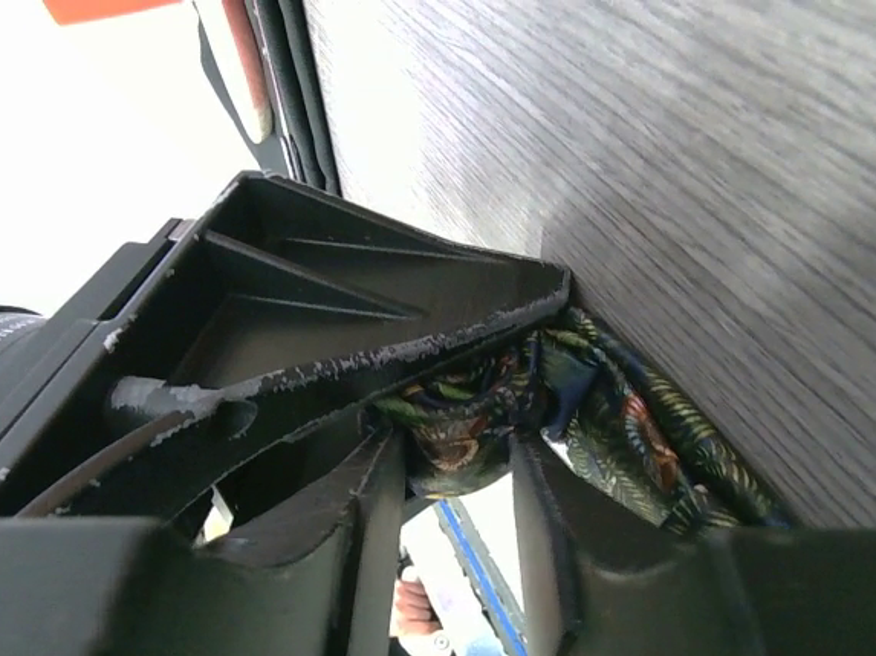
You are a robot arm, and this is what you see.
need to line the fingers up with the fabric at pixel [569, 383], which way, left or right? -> right
